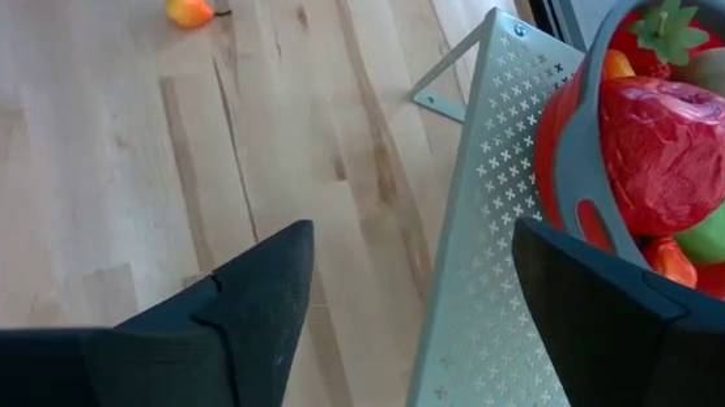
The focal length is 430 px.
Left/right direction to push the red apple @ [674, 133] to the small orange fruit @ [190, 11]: left.
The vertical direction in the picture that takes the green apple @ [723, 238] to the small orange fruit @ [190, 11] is up.
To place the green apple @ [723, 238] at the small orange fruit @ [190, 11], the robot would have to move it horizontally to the left in the image.
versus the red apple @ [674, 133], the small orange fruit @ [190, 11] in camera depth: farther
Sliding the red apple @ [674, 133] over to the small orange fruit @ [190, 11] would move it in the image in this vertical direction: up.
